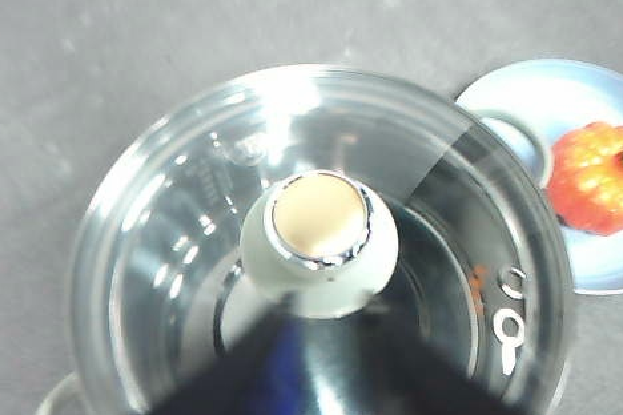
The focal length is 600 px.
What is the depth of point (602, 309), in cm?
43.0
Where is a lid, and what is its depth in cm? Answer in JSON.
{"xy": [164, 297], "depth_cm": 34.2}
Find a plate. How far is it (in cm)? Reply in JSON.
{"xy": [534, 91], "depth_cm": 51.4}
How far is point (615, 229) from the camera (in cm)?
42.6
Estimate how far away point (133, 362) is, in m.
0.293
